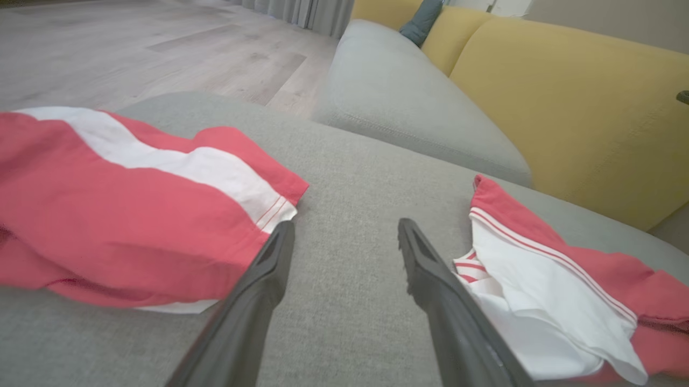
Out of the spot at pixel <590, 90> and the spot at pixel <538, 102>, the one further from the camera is the spot at pixel <538, 102>.
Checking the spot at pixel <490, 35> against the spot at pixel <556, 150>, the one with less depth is the spot at pixel <556, 150>.
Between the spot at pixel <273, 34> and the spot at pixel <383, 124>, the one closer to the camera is the spot at pixel <383, 124>.
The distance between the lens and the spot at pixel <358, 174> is 30 centimetres.
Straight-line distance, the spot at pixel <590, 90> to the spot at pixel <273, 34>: 254 centimetres.
